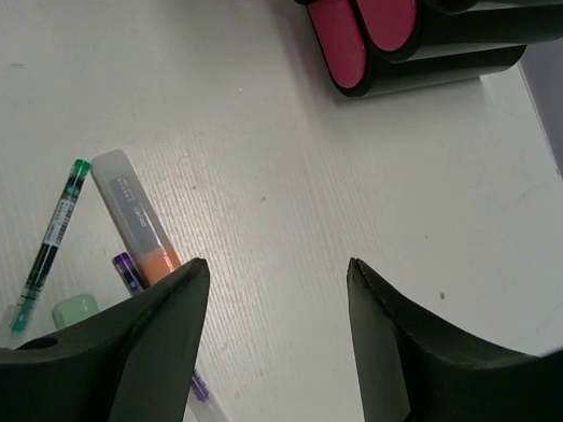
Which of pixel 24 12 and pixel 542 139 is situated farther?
pixel 542 139

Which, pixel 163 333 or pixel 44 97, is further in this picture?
pixel 44 97

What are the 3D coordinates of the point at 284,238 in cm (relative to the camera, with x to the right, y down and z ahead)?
(0.3, 2.2, 33.0)

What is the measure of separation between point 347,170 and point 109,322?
0.973 feet

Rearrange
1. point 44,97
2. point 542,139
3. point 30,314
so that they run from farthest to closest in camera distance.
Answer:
point 542,139, point 44,97, point 30,314

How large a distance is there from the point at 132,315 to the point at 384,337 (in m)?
0.06

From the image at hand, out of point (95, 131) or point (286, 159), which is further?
point (286, 159)

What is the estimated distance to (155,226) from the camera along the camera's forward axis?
28.2 cm

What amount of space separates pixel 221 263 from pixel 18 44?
20.0 centimetres

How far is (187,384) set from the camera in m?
0.12

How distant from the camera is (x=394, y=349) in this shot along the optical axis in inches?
3.25

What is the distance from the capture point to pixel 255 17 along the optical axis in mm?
363

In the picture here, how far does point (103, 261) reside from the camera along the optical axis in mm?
279

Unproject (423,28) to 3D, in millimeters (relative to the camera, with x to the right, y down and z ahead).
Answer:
(94, -121, 278)

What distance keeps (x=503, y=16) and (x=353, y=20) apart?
11.6cm

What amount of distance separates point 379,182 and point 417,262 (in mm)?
79

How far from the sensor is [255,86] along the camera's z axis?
34.9 cm

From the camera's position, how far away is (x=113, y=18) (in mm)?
317

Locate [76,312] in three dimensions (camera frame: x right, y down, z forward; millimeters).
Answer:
(-123, 61, 254)

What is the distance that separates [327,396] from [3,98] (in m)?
0.31

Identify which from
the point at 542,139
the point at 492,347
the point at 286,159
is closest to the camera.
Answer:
the point at 492,347

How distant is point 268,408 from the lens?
298mm

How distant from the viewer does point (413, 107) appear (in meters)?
0.41
